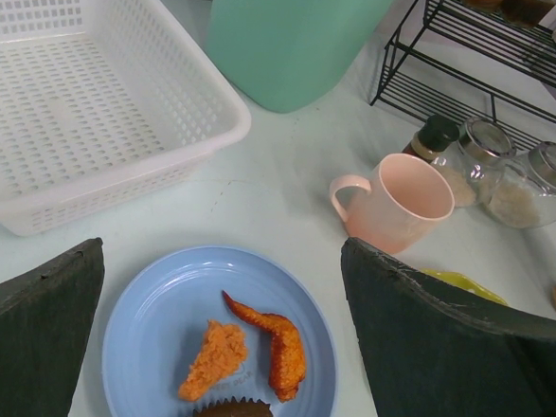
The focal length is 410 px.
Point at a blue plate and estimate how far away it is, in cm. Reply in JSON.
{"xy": [169, 300], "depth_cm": 36.8}
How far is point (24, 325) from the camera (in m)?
0.09
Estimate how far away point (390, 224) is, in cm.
41.5
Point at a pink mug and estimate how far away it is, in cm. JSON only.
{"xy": [400, 210], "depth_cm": 40.0}
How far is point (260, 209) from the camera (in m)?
0.46
